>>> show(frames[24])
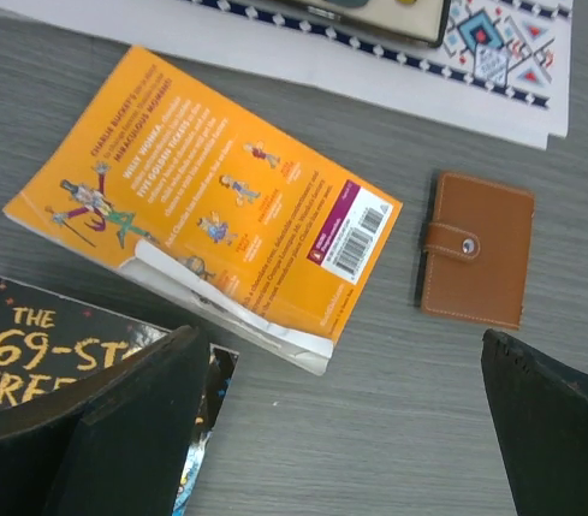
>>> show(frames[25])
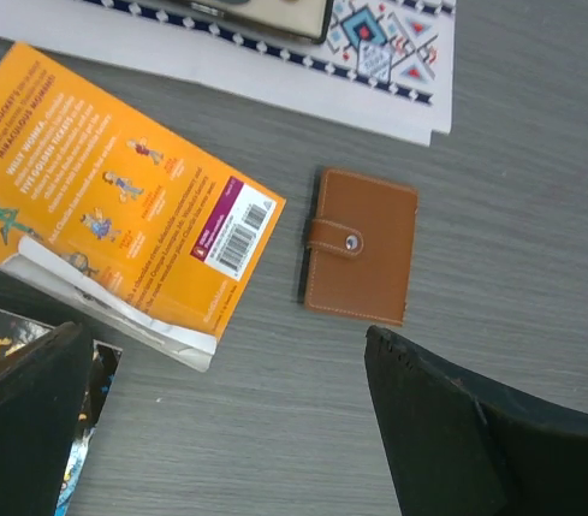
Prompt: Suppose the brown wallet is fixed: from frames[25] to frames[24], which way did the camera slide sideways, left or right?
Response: left

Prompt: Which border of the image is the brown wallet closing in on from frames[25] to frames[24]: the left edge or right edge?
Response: right edge

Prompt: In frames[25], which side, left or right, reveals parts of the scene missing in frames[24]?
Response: right

